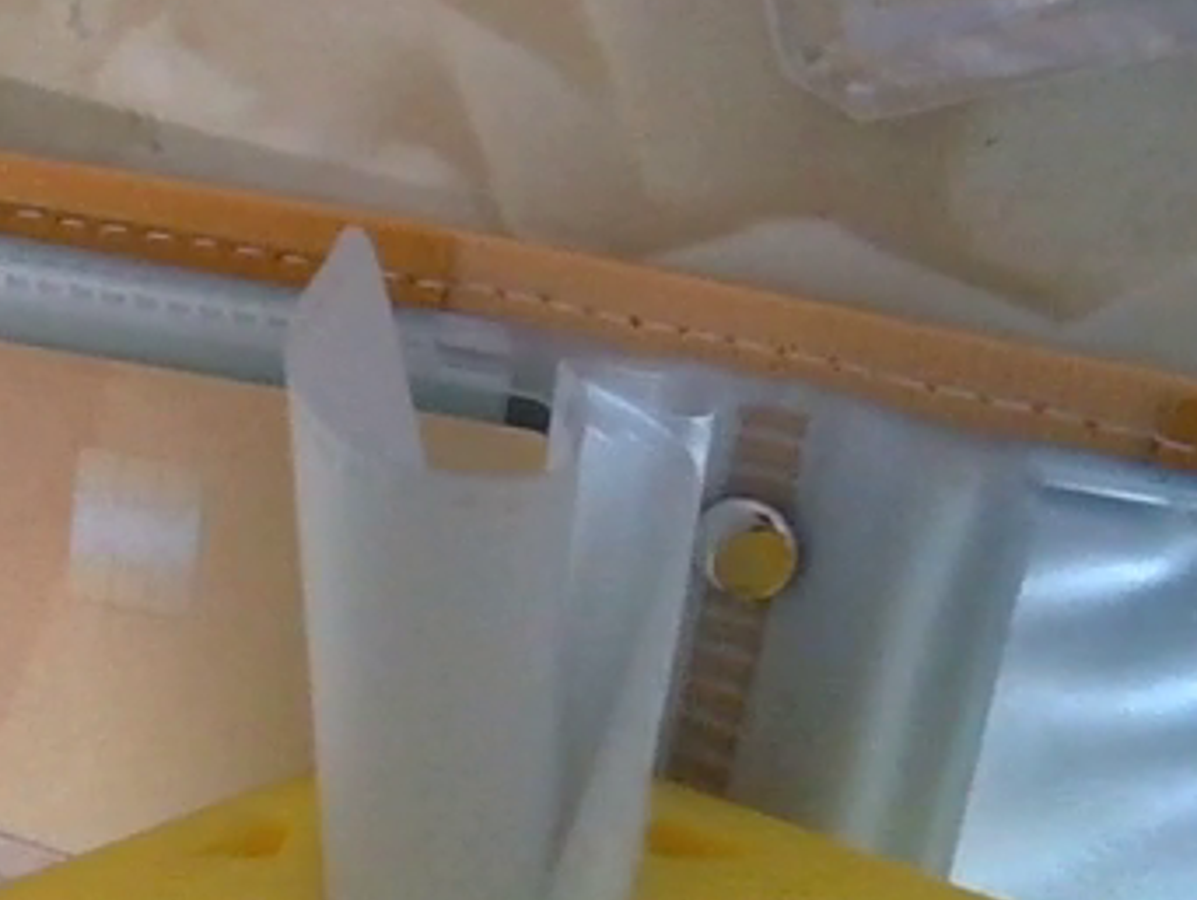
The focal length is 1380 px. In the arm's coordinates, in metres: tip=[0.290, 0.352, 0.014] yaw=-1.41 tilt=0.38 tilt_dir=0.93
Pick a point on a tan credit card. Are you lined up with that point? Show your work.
Tan credit card: at (12, 551)
Going straight down, the gripper lands at: (471, 836)
Gap right in the picture ≈ -0.030 m
Gap up in the picture ≈ 0.020 m
Picture right, in the arm's axes = (cos(yaw), sin(yaw)) = (cos(-1.41), sin(-1.41)) = (0.160, -0.987)
Picture up, in the arm's axes = (-sin(yaw), cos(yaw)) = (0.987, 0.160)
Move = gap right · picture right + gap up · picture up = -0.030 · (0.160, -0.987) + 0.020 · (0.987, 0.160) = (0.015, 0.033) m
Goal = tip + move = (0.290, 0.352) + (0.015, 0.033) = (0.305, 0.385) m
Length of the move = √(0.015² + 0.033²) = 0.036 m
Lined up (within 0.02 m)? 0.036 ≥ 0.02, so no
